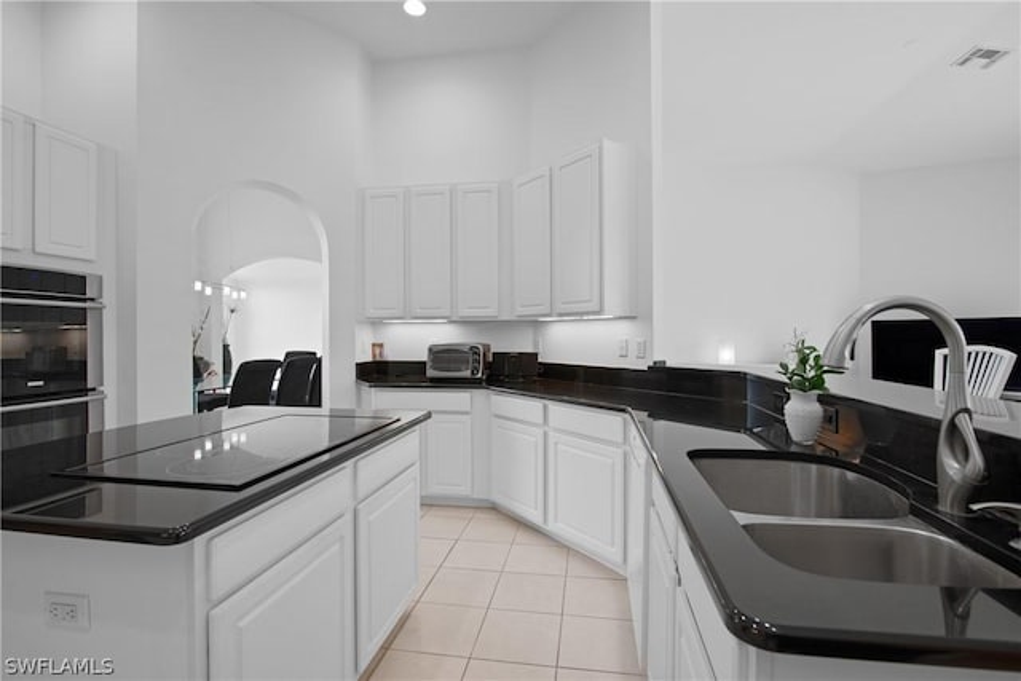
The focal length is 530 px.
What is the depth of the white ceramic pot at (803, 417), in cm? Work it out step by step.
Endpoints: (803, 391), (803, 445)
Real size ≈ 16.2 cm
Apparent size = 445 − 391 = 54 px
Distance = focal length × real size ÷ apparent size = 530 × 16.2 ÷ 54 = 159.0 cm
